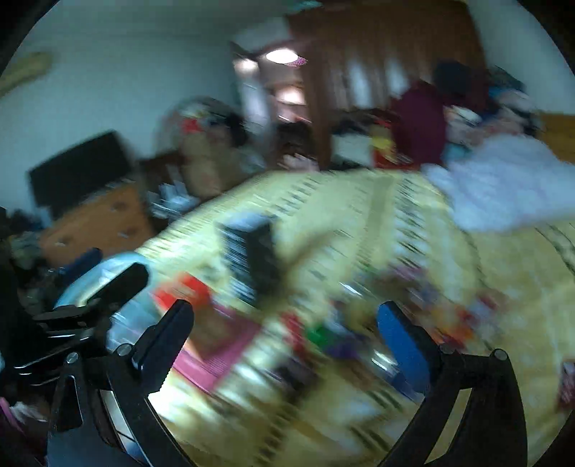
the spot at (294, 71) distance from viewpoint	2106 mm
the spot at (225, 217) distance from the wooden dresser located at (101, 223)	862 mm
